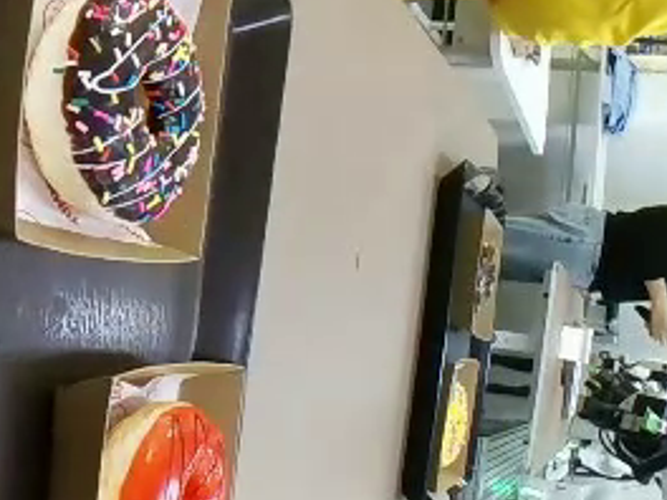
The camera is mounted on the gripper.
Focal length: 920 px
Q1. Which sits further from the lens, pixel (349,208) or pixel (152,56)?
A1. pixel (349,208)

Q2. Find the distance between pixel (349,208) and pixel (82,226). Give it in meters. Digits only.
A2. 0.379

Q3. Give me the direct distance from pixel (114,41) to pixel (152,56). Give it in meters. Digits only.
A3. 0.023

